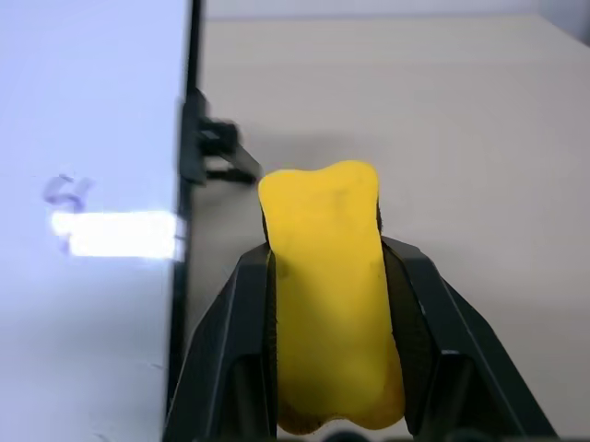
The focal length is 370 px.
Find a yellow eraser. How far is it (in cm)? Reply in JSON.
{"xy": [330, 284], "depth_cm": 8.6}
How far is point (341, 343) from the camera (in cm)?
8.1
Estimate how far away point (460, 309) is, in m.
0.068
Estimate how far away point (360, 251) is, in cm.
8.9
